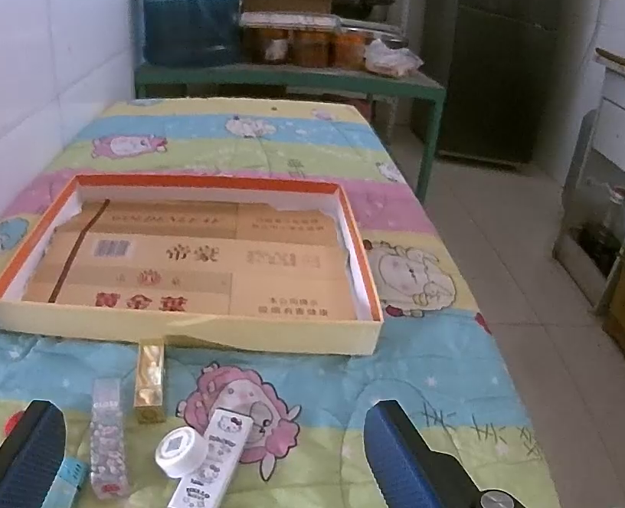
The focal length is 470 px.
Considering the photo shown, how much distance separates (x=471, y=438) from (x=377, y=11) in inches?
91.03

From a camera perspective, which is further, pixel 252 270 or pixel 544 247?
pixel 544 247

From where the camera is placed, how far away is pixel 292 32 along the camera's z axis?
115.2 cm

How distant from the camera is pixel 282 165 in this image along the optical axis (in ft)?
2.055

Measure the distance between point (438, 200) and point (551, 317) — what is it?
71.6cm

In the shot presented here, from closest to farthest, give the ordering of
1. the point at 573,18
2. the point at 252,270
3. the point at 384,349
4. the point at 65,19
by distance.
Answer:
1. the point at 384,349
2. the point at 252,270
3. the point at 65,19
4. the point at 573,18

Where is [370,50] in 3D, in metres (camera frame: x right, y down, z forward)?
(0.174, -0.545, 1.192)

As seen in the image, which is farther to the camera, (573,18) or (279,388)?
(573,18)

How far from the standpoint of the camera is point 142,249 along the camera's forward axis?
41.3 centimetres

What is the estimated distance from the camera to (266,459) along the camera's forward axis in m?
0.262

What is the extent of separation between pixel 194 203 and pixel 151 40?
2.702 feet

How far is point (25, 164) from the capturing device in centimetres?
53.1

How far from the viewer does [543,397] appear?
3.399 ft

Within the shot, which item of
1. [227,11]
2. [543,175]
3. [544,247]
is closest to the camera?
[227,11]

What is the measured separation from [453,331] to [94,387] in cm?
28.3

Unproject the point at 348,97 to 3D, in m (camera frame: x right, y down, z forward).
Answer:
(0.166, -0.636, 1.869)

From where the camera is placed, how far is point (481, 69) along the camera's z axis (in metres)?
2.018

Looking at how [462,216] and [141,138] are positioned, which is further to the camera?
[462,216]

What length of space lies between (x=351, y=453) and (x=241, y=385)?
85 mm

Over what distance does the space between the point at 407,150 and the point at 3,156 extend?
2053 mm

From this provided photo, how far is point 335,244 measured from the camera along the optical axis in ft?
1.523

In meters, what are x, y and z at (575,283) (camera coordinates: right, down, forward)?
(0.930, 0.085, 1.471)

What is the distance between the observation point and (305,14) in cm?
117.0
